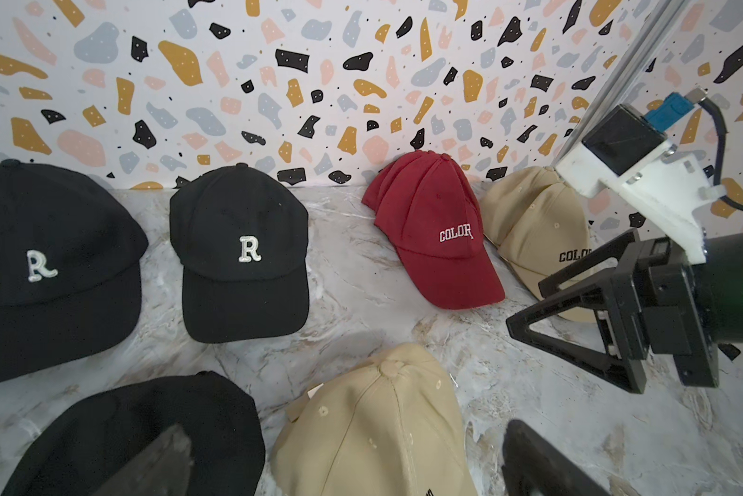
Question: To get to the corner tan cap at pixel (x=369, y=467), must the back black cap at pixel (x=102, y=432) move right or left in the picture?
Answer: Right.

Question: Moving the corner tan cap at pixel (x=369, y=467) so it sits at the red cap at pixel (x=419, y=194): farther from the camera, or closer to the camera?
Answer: Farther.

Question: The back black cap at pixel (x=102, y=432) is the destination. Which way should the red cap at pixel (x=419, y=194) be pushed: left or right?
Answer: Left.

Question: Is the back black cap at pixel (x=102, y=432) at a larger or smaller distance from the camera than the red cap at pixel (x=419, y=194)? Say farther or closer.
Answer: Closer.

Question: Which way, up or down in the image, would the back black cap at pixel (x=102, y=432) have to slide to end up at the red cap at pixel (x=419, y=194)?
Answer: Up.

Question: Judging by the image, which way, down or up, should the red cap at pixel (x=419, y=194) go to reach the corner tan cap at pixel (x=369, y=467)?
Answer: Down.

